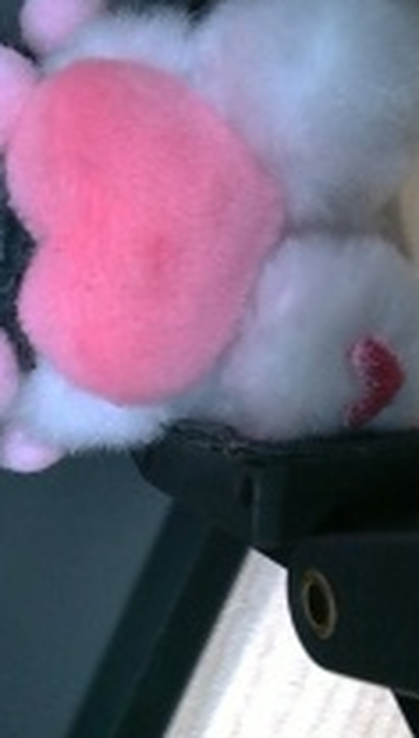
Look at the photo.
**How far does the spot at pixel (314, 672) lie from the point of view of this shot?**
15.3 centimetres

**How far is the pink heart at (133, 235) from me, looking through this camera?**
5.9 centimetres

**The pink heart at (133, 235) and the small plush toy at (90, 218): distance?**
0.4 centimetres

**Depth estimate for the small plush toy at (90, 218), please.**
5.9 centimetres

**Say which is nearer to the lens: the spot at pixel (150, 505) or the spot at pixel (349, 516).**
The spot at pixel (349, 516)

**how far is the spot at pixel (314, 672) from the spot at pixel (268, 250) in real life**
11.2 centimetres

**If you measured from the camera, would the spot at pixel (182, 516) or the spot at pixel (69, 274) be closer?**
The spot at pixel (69, 274)

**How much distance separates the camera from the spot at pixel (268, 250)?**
6.4 centimetres

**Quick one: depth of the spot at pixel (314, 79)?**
6.0 centimetres

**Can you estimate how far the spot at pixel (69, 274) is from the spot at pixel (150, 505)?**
9.1 centimetres

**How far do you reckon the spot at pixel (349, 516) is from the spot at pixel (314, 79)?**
4.0 centimetres

